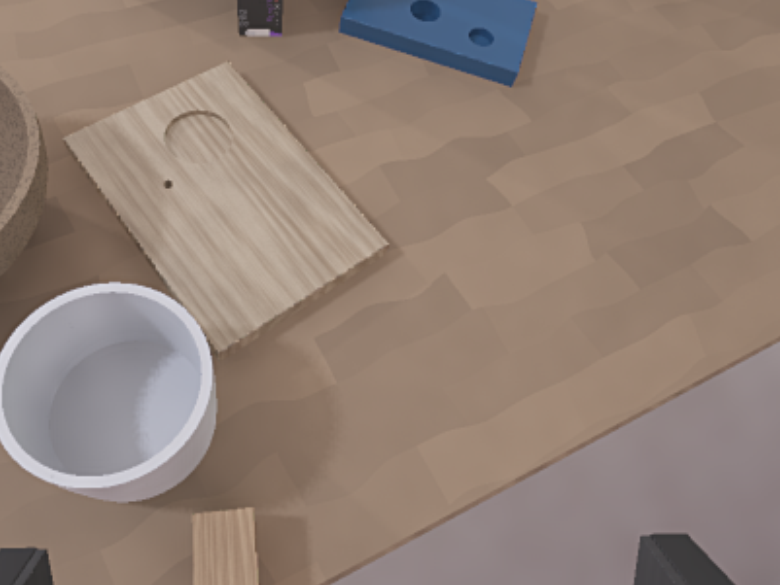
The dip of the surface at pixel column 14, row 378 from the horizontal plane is 88°.
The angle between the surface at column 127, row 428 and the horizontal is 0°.
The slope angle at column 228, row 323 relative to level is 0°.
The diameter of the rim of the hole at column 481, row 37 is 14 mm.
